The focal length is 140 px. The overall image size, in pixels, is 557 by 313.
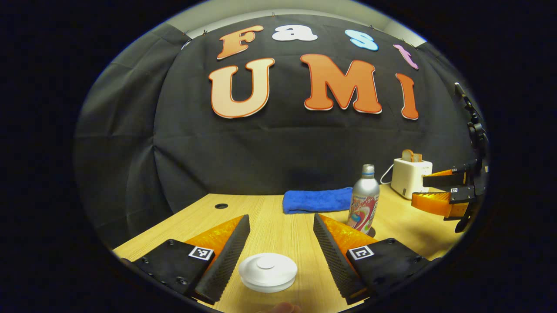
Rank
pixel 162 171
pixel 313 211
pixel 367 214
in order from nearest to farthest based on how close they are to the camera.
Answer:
pixel 367 214 < pixel 313 211 < pixel 162 171

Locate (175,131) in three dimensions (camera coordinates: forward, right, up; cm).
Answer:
(51.4, -50.0, 14.7)

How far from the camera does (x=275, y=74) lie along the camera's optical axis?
471mm

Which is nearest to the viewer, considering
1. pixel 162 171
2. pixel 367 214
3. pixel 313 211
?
pixel 367 214

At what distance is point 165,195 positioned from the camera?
529 mm

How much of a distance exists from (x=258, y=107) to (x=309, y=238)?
540 mm

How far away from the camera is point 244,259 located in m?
0.192

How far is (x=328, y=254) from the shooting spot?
8.4 centimetres

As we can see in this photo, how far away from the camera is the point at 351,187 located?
0.554m

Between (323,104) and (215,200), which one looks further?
(215,200)

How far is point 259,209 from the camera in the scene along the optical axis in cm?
48.2

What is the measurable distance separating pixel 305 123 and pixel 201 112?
0.466 metres

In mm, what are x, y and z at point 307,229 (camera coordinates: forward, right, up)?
(329, 78, -226)

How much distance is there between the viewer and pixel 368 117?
0.457 metres

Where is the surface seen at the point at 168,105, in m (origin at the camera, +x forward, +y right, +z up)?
(0.473, -0.558, 0.303)

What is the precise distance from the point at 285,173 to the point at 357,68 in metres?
0.626

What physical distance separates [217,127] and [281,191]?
1.416 ft

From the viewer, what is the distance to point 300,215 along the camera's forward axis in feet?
1.372

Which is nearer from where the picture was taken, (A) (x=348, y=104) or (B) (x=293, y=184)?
(A) (x=348, y=104)

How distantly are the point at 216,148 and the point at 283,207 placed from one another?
1.302ft

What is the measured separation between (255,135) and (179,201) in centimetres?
57.7

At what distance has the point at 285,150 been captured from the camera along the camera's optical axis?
54.8cm
